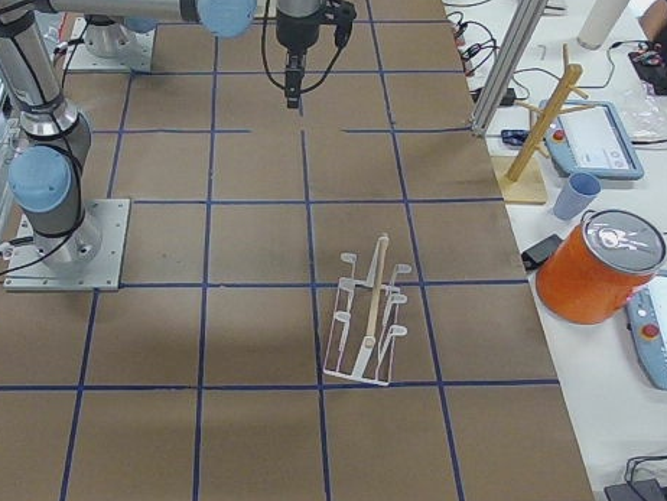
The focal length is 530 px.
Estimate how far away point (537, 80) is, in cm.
163.1
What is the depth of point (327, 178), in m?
1.338
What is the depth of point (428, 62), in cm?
155.8
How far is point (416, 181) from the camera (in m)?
1.331
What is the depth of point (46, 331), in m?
1.127
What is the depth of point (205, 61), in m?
1.562
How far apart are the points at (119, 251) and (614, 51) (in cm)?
169.5
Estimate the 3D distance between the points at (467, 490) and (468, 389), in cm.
19.9
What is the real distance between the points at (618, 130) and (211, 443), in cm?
141.3
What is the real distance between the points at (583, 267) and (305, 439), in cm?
67.0
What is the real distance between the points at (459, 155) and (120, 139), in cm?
88.8
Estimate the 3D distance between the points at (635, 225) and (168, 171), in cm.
105.3
